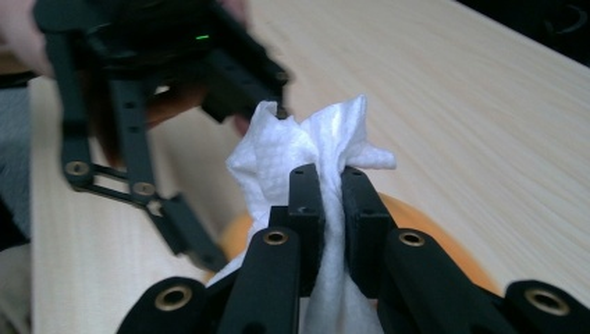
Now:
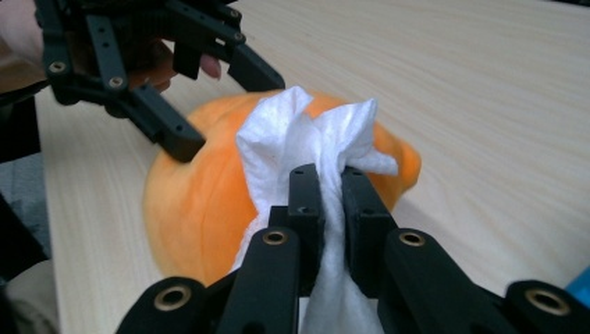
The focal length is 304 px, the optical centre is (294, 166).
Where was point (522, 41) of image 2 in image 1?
[570, 115]
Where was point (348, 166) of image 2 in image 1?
moved
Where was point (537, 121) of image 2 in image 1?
[582, 220]
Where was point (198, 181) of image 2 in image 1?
hidden
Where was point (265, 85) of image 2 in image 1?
moved
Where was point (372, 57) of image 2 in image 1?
[413, 96]
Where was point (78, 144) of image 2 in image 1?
hidden
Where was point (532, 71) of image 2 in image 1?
[578, 156]
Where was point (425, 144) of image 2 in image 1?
[463, 221]
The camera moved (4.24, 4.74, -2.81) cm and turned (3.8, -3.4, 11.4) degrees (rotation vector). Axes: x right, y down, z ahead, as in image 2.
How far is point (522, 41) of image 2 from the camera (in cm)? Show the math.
Match in image 1: (570, 115)
Lens distortion: small
Without the rotation = (570, 115) rotated by (-3.8, 3.4, -11.4) degrees = (585, 76)
Shift in x = 585 - 522 = 63 px
Pixels from centre = 585 - 294 = 291 px
Depth = (focal length * move right - pixels from centre * move ahead) / shift = (304 * 4.24 - 291 * (-2.81)) / 63 = (1288.96 - (-817.71)) / 63 = 2106.67 / 63 = 33.4 cm
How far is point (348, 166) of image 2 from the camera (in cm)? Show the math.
Match in image 1: it moved, so can't triangulate
Estimated depth ≈ 10.8 cm
